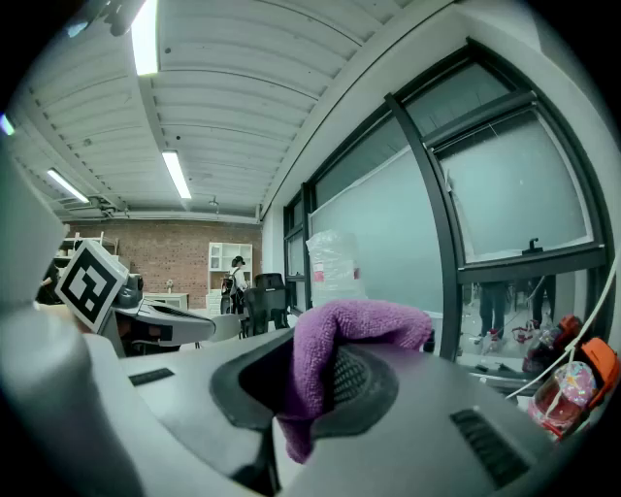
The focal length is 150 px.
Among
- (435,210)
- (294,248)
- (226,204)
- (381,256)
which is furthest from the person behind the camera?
(226,204)

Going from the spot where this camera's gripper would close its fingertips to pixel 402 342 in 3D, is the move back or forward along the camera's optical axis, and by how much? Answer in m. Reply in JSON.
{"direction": "back", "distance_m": 0.028}

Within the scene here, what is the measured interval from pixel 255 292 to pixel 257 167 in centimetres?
192.4

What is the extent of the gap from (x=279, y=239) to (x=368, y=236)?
192.7 cm

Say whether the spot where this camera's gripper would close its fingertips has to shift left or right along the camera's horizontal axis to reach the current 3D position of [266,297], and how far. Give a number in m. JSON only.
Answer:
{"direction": "left", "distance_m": 0.437}

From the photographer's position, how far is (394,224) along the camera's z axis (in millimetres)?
1018

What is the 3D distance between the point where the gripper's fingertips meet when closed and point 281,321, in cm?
163.1

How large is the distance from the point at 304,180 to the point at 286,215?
92.3 centimetres

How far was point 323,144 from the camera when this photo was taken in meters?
1.502

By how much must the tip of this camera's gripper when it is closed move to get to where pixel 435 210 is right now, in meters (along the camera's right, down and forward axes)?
(0.727, -0.304, 0.583)

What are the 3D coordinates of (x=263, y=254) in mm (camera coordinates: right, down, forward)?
(-1110, 37, 3312)

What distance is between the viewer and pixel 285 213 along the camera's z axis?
2913 millimetres

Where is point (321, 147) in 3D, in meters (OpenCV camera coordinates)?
(0.124, -1.281, 1.545)

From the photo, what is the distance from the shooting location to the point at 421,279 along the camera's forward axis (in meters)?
0.831

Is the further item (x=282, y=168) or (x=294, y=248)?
(x=294, y=248)

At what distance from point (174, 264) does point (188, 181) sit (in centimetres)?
179.4

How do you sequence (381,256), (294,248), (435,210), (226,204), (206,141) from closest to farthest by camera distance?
(435,210) < (381,256) < (206,141) < (294,248) < (226,204)

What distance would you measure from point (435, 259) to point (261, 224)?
354.3 cm

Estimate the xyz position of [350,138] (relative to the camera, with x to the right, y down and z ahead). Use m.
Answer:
(0.431, -1.258, 1.341)

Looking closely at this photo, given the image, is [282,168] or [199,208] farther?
[199,208]

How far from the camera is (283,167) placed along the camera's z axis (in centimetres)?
203.8

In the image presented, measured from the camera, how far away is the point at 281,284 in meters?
1.498

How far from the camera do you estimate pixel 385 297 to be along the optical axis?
1.071 meters

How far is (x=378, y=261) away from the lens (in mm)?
1148

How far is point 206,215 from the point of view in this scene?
9.141ft

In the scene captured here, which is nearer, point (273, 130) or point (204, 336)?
point (204, 336)

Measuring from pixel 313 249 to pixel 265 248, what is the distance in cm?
266.3
